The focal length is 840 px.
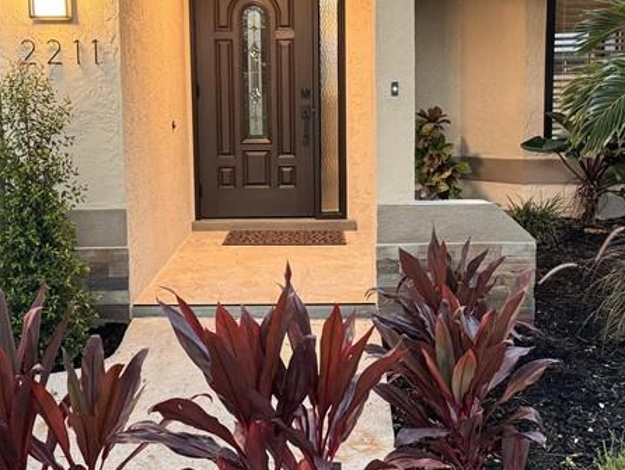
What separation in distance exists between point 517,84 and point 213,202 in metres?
3.01

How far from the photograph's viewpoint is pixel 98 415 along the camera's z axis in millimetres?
2456

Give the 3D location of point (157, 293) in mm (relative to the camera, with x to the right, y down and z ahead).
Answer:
(-984, 369, 5335)

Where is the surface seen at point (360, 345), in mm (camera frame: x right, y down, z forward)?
(142, 326, 2516)

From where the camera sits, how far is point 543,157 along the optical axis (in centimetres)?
769

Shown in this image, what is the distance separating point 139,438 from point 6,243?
85.6 inches

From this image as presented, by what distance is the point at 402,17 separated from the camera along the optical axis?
4.74 meters

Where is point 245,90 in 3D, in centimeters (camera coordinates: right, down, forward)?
(-61, -133, 767)

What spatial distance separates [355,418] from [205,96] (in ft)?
18.3

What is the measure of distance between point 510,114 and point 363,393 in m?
5.83

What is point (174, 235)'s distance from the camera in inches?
260

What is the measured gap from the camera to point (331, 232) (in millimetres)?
7319

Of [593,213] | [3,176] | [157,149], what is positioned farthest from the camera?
[593,213]

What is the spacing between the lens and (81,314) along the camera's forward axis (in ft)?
14.7

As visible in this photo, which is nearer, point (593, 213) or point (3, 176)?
point (3, 176)

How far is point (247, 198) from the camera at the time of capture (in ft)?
25.7

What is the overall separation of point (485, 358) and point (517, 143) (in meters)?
5.27

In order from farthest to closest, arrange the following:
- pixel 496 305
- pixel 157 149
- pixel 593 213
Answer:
pixel 593 213
pixel 157 149
pixel 496 305

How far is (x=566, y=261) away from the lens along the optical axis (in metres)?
6.35

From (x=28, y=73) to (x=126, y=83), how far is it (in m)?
0.55

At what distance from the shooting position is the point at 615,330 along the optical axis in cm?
461

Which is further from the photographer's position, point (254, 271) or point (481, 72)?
point (481, 72)

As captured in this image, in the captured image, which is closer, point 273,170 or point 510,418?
point 510,418
